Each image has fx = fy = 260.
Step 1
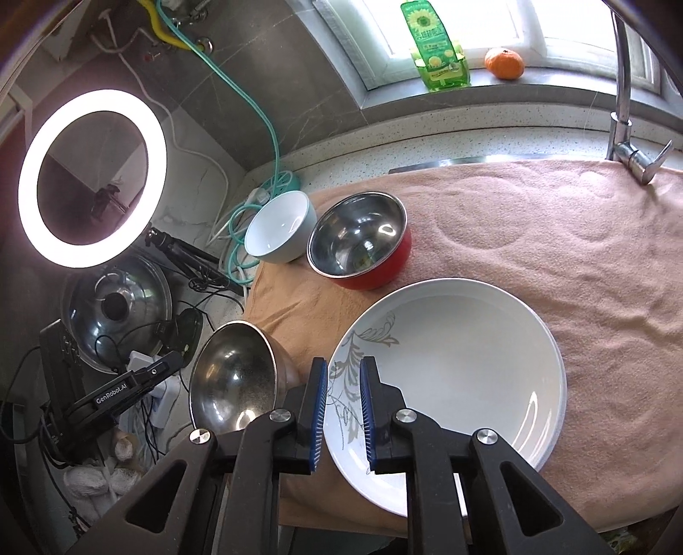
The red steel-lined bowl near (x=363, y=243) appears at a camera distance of 292 millimetres.
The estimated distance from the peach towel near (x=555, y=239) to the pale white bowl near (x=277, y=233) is 354 millimetres.
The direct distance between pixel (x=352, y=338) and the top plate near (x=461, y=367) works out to 95 millimetres.
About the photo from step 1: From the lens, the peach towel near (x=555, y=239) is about 200 millimetres away.
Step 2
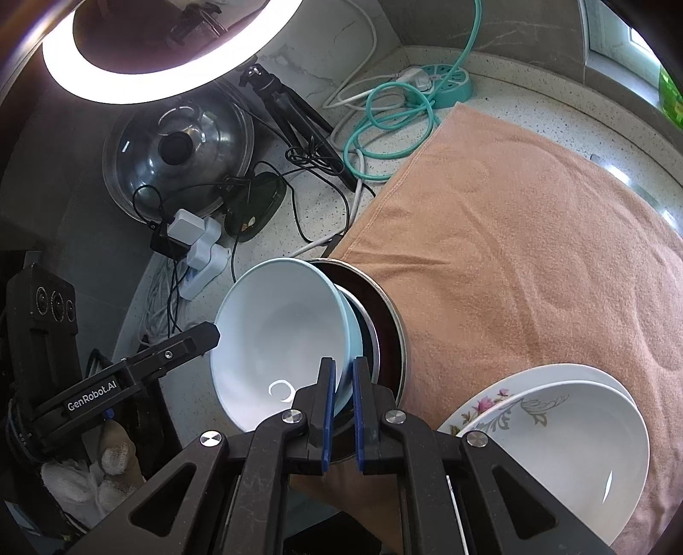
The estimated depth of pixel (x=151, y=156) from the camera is 332 millimetres.
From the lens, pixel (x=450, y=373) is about 187 millimetres away.
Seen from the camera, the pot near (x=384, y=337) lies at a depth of 148 millimetres.
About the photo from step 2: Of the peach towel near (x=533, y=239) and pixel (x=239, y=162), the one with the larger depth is pixel (x=239, y=162).
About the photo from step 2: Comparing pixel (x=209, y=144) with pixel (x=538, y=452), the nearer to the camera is pixel (x=538, y=452).
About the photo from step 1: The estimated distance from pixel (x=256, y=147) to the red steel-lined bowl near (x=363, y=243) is 450 millimetres.
